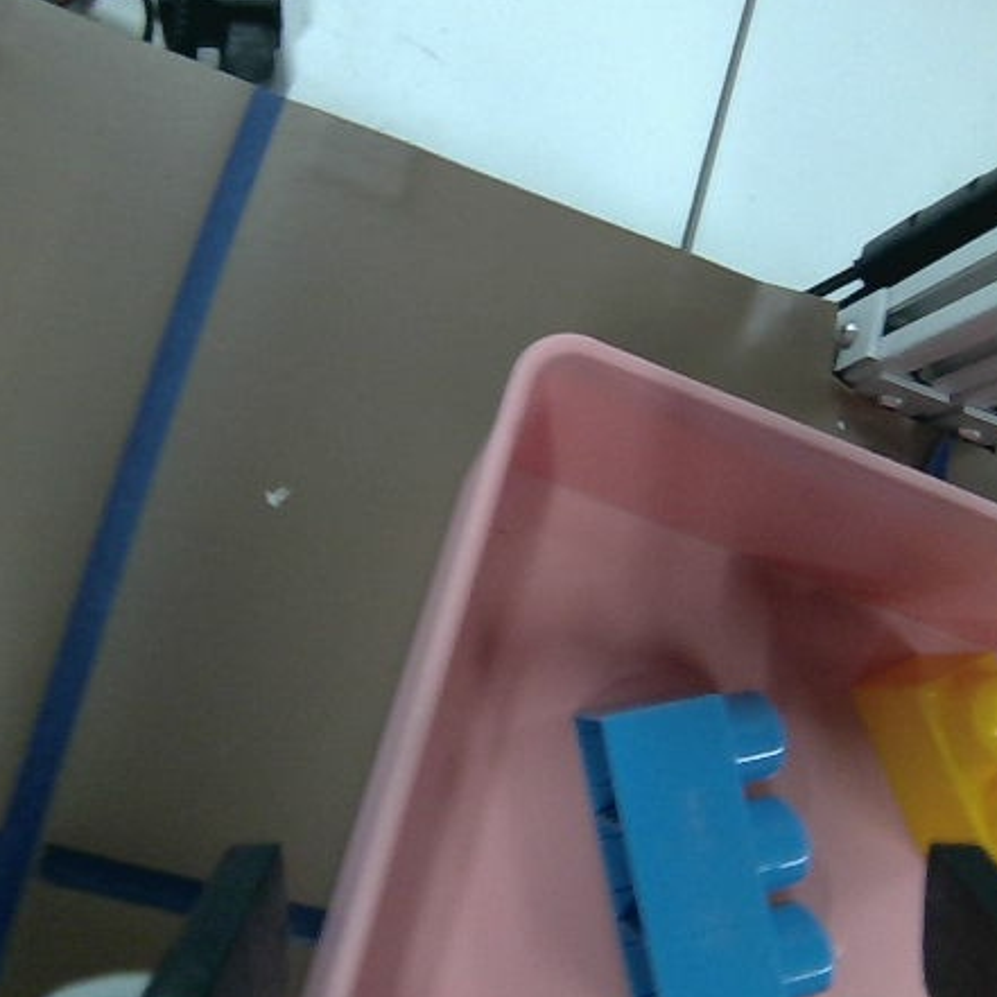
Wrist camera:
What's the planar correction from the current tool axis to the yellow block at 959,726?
11.4 cm right, 3.2 cm down
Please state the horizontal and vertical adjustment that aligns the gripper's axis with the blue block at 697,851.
3.4 cm right, 6.1 cm down
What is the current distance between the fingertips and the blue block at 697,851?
14.7 cm
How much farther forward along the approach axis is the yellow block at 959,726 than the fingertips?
15.1 cm
